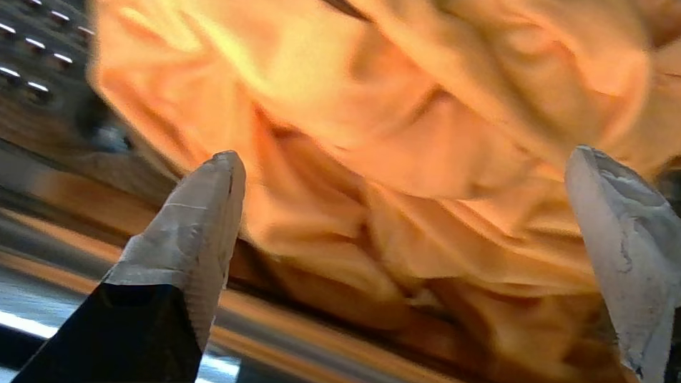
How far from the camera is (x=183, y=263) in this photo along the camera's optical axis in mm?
84

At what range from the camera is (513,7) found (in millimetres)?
152

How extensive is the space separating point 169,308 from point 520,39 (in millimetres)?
134

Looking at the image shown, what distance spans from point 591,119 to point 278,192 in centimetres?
10.9

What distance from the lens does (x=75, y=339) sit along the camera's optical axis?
70mm

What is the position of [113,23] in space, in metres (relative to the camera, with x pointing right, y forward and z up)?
(-0.082, 0.171, 0.061)

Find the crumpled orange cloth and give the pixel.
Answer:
[409, 120]

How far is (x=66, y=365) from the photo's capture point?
0.07 m

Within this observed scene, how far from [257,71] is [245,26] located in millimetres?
14

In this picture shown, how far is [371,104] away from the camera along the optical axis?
151mm

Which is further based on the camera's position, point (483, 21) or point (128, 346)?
point (483, 21)

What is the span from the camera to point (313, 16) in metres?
0.15

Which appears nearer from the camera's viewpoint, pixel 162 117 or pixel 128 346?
pixel 128 346

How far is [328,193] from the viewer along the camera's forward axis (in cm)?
17.3

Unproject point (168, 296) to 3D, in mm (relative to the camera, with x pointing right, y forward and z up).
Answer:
(-28, 78, -17)

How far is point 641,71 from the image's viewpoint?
14.6 cm

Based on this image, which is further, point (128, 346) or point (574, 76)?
point (574, 76)
